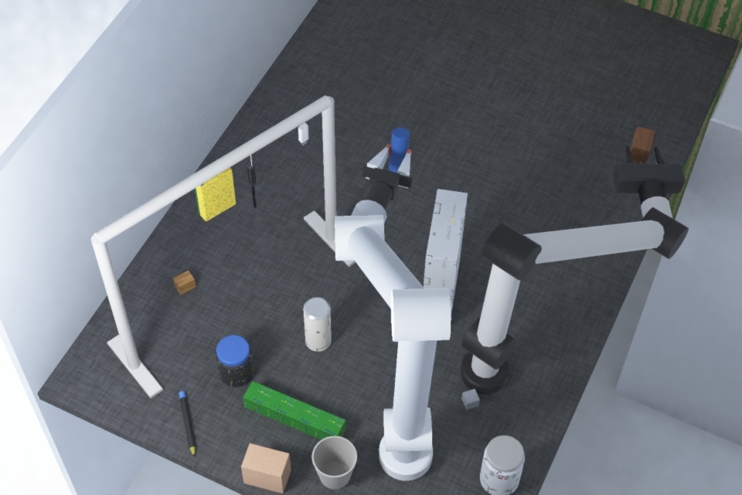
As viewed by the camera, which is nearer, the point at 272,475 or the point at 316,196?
the point at 272,475

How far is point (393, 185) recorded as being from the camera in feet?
7.767

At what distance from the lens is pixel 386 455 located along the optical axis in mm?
2482

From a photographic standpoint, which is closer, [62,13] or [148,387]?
[148,387]

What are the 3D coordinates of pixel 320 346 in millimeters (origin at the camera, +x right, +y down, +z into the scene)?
(-103, 200, 2626)

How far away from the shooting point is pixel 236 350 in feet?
8.314

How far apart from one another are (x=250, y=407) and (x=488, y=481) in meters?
0.492

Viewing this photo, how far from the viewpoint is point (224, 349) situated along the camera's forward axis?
8.316 feet

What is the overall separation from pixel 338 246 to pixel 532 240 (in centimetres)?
34.6

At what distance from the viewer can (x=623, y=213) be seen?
2854mm

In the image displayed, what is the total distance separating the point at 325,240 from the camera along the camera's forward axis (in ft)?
9.169

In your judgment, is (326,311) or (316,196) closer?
(326,311)

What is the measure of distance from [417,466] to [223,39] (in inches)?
39.56

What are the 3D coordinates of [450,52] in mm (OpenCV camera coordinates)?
(193, -469, 3117)

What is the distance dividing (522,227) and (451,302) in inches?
12.61

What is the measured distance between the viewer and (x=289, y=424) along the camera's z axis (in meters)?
2.545

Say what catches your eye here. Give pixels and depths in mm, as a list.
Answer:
- jar (502, 465): 2378 mm

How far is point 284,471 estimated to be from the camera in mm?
2433
